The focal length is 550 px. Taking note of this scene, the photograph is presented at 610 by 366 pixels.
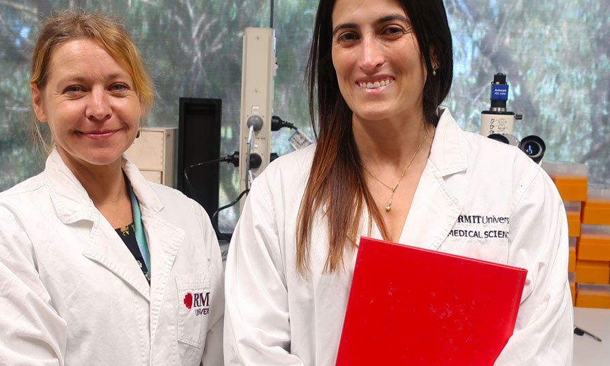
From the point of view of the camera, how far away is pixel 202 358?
121 centimetres

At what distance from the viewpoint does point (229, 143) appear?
2419mm

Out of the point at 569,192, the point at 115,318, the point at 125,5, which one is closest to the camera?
the point at 115,318

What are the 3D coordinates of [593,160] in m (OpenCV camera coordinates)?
(1.21, -0.10, 2.42)

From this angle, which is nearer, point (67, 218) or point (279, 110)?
point (67, 218)

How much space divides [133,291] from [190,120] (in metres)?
1.36

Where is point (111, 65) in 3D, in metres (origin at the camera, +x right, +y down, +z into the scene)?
(-0.39, -0.24, 1.07)

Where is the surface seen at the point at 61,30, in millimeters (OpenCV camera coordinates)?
(-492, -308, 1075)

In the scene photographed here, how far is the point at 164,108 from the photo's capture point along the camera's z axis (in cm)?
240

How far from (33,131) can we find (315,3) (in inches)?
54.8

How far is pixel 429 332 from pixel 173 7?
187 cm

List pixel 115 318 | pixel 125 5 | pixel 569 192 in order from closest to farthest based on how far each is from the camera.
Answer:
pixel 115 318 < pixel 569 192 < pixel 125 5

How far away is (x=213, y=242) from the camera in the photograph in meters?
1.27

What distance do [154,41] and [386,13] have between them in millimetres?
1611

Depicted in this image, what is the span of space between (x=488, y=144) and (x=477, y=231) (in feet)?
0.66

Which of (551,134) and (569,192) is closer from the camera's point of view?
(569,192)

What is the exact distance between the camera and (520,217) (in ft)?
3.50

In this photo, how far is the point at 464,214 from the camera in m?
1.09

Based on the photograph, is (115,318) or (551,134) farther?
(551,134)

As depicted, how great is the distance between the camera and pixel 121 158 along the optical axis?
1.24m

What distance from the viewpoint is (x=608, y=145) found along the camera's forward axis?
2.41m

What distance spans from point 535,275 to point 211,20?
180cm

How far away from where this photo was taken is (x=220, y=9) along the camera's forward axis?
93.4 inches
